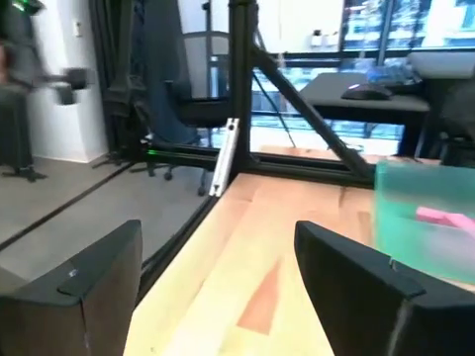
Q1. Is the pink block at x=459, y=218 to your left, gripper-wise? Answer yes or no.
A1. No.

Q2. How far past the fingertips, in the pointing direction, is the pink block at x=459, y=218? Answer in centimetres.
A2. 27 centimetres.

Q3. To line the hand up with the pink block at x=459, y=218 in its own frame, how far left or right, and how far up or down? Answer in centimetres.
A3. 33 centimetres right, 14 centimetres down.

